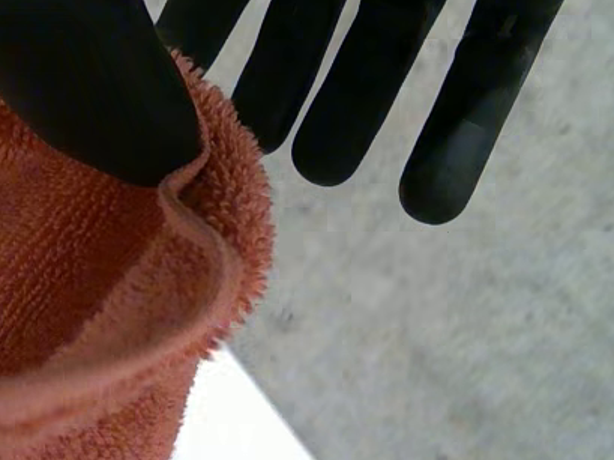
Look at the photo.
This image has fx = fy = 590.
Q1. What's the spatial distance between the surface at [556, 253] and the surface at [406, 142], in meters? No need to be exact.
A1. Looks like 0.17 m.

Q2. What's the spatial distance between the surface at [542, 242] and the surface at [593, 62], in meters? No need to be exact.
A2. Looks like 0.17 m.

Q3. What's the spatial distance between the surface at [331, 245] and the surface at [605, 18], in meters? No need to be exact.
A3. Looks like 0.33 m.

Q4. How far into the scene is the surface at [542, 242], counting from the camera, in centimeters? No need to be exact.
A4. 57 cm or so.

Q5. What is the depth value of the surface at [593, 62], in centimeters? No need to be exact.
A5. Its depth is about 56 cm.

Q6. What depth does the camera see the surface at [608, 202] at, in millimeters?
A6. About 559 mm.

